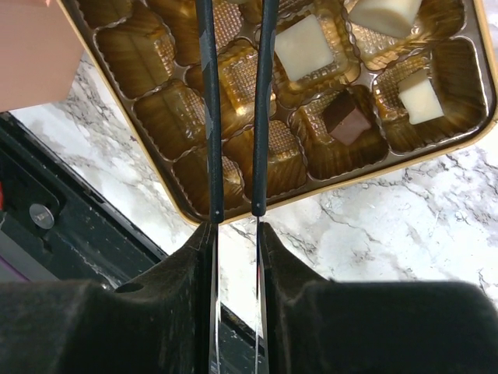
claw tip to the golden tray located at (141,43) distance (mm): 142
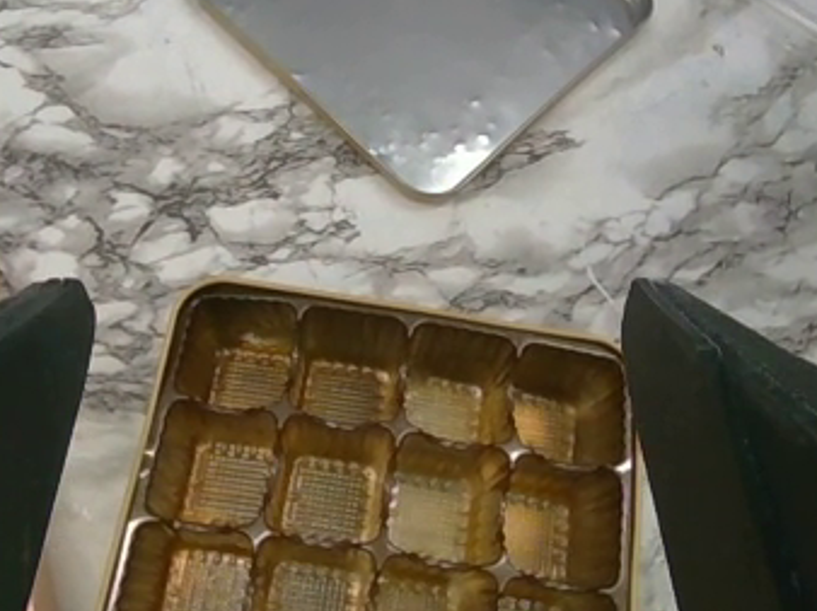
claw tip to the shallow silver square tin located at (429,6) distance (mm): 371
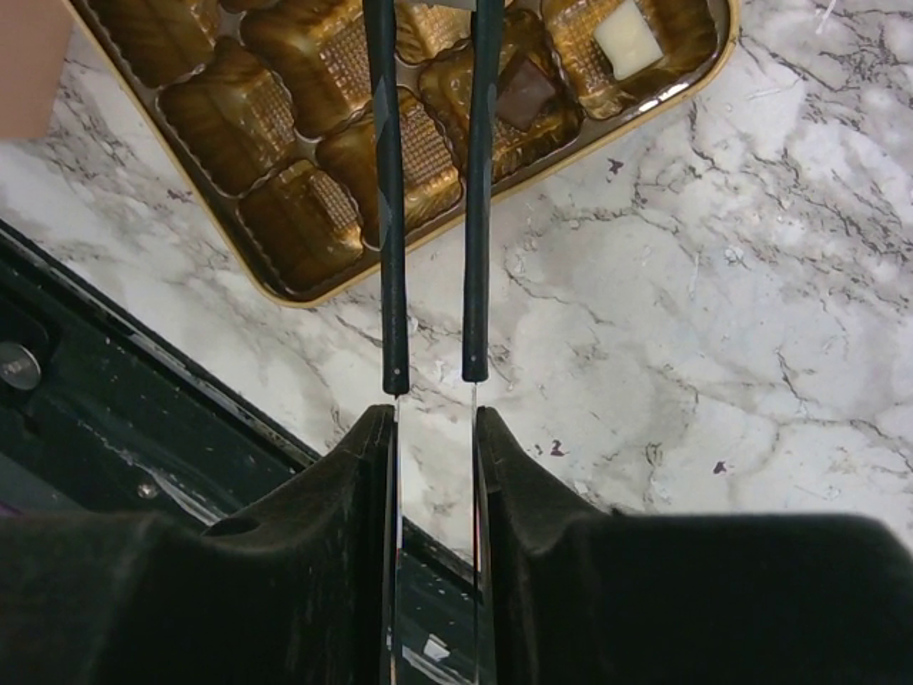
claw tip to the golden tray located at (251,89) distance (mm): 167
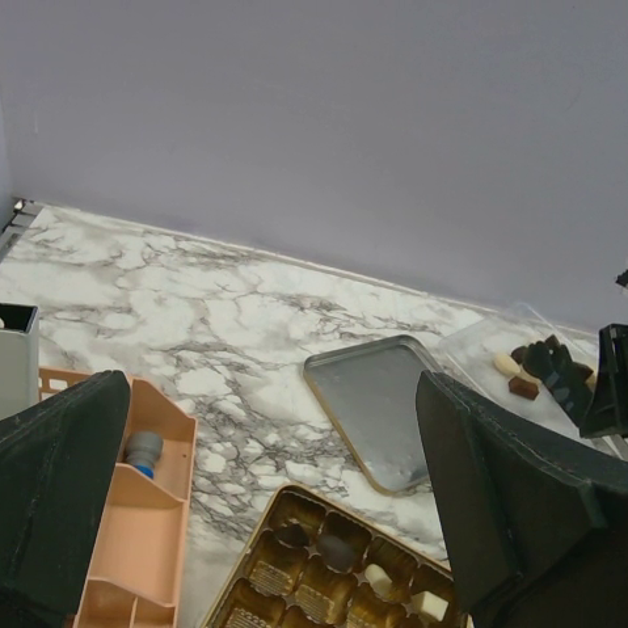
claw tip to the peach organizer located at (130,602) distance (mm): 282
